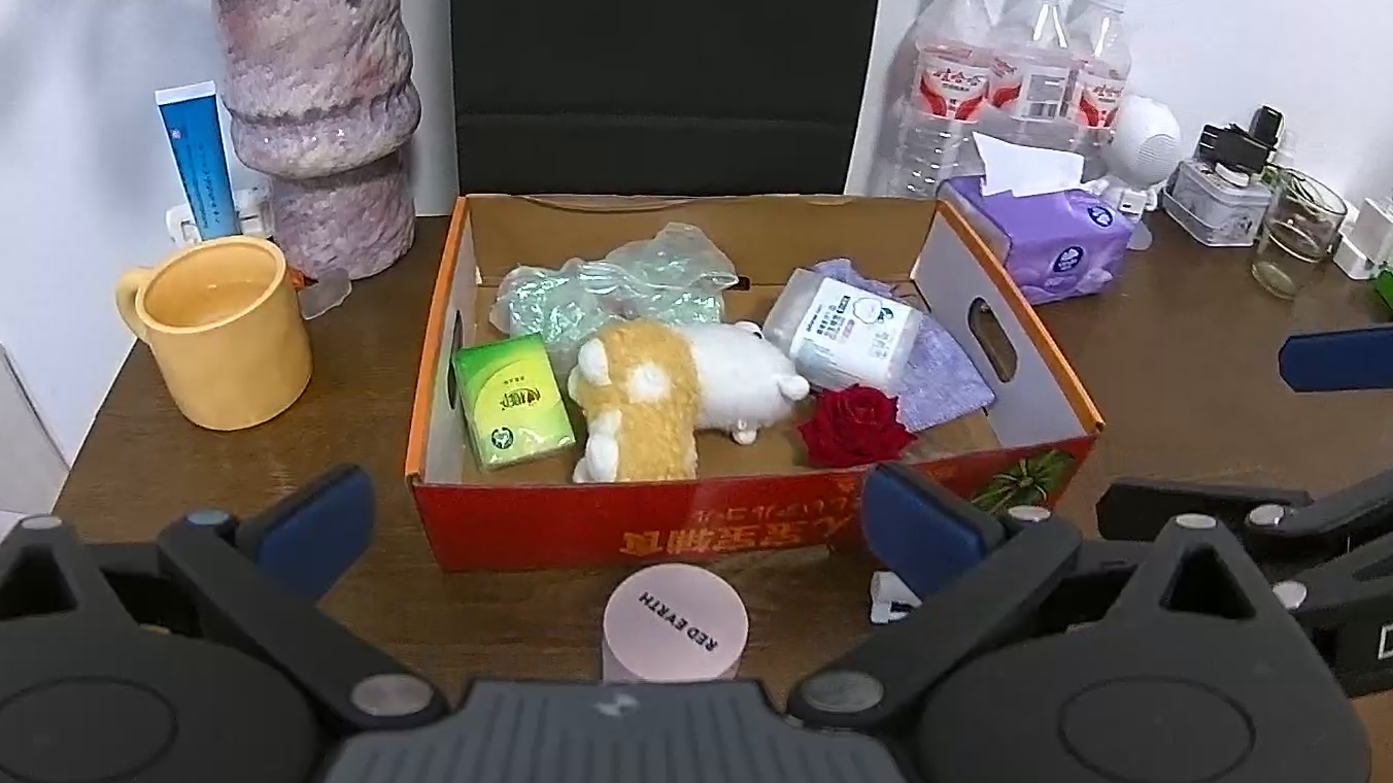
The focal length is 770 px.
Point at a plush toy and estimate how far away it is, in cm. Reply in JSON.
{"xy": [646, 386], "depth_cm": 36.2}
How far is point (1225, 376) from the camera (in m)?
0.460
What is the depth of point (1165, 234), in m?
0.629
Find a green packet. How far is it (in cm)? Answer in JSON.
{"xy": [509, 386], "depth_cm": 39.7}
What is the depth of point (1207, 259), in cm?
59.6
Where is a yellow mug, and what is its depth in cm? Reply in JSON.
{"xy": [216, 330], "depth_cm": 36.9}
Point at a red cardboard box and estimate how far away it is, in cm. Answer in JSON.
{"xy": [520, 516], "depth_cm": 31.3}
